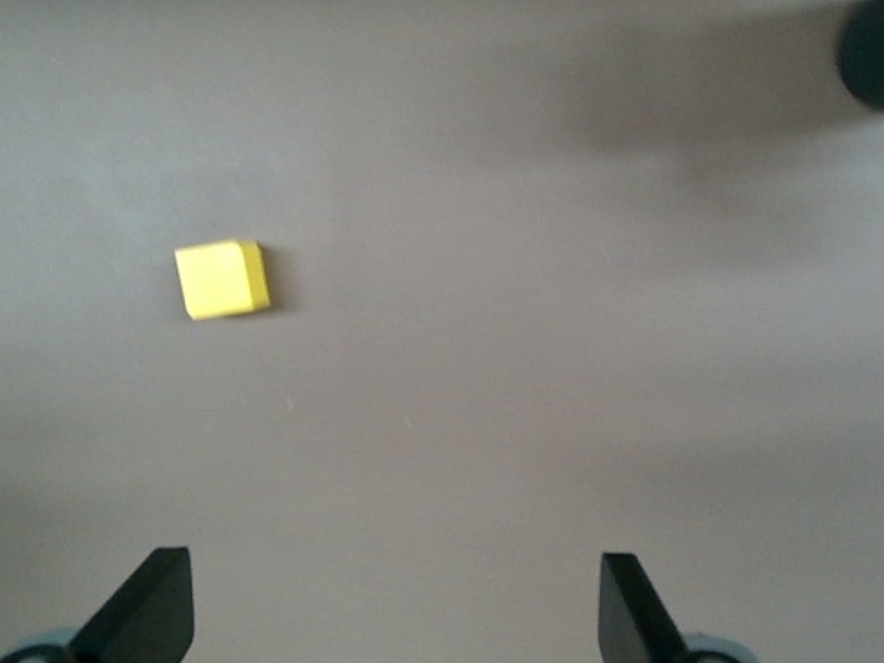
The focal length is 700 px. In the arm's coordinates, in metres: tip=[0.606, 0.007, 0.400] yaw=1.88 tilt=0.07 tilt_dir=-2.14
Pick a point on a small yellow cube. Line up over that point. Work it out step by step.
Small yellow cube: pixel (221, 274)
Spot straight below the gripper: (451, 358)
Error right in the picture: about -0.168 m
Error up in the picture: about 0.070 m
Picture right, in the arm's axes = (cos(yaw), sin(yaw)) = (cos(1.88), sin(1.88)) = (-0.304, 0.953)
Picture up, in the arm's axes = (-sin(yaw), cos(yaw)) = (-0.953, -0.304)
Move = error right * picture right + error up * picture up = -0.168 * (-0.304, 0.953) + 0.070 * (-0.953, -0.304) = (-0.016, -0.181) m
Target = tip + move = (0.606, 0.007) + (-0.016, -0.181) = (0.590, -0.174) m
Length of the move = sqrt((-0.016)^2 + (-0.181)^2) = 0.182 m
Lined up before the move (within 0.02 m)? 0.182 >= 0.02, so no
